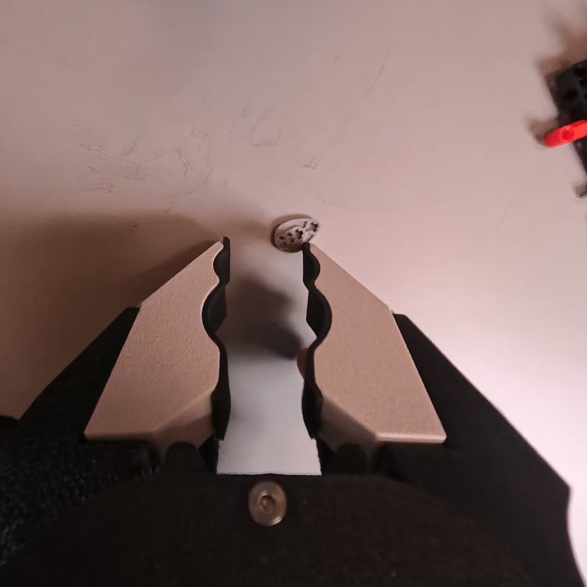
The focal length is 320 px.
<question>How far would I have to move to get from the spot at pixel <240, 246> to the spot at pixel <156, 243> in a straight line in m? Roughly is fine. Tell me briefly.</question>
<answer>They're about 0.04 meters apart.</answer>
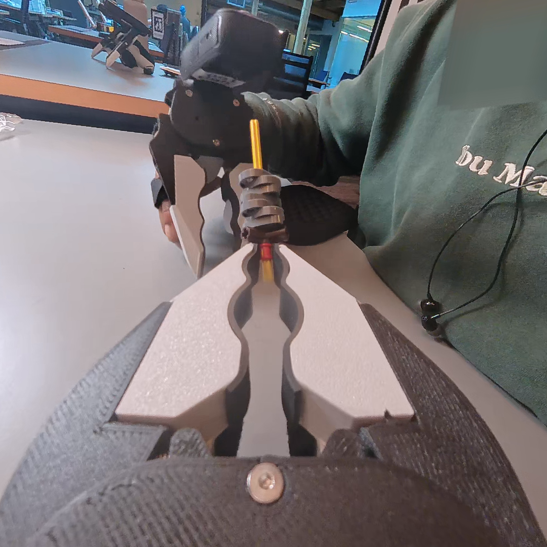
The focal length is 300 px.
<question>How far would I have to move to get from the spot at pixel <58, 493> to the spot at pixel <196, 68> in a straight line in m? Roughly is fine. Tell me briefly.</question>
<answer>They're about 0.25 meters apart.</answer>
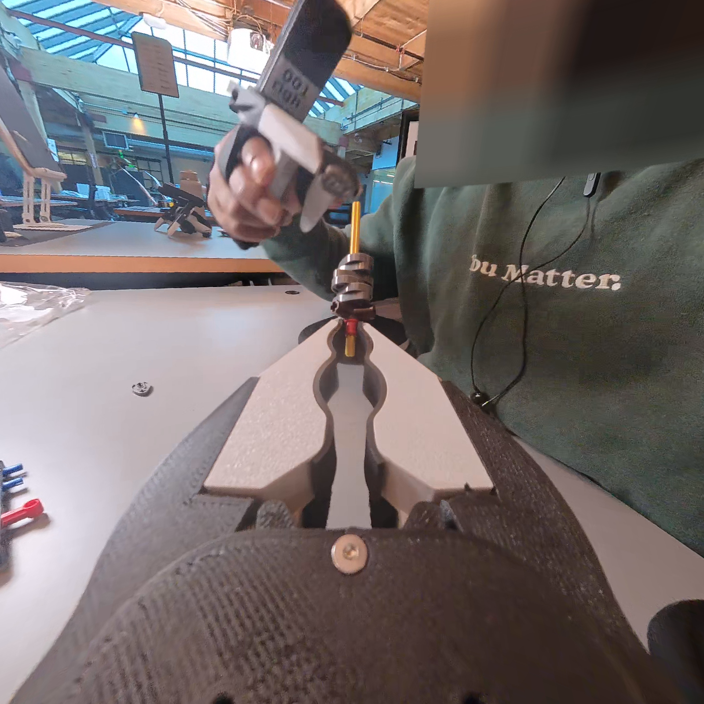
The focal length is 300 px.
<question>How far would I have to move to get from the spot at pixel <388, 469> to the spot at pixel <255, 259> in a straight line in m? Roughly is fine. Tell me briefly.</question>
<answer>They're about 0.72 meters apart.</answer>
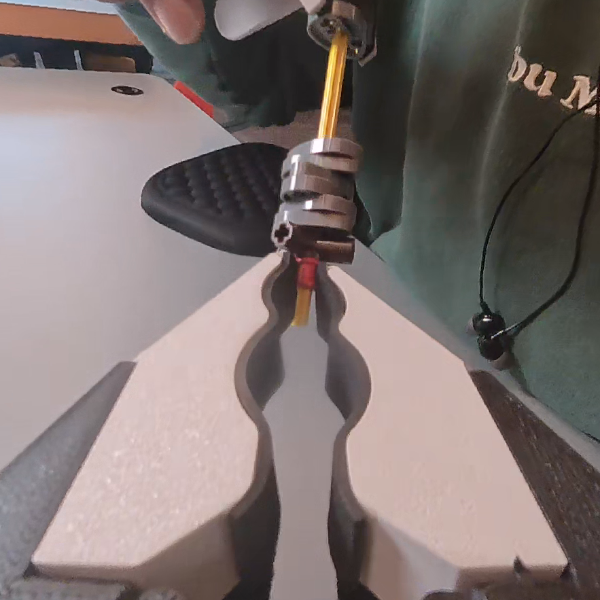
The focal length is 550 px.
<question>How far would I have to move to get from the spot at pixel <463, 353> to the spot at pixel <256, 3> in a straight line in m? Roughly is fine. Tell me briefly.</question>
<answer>They're about 0.22 meters apart.</answer>
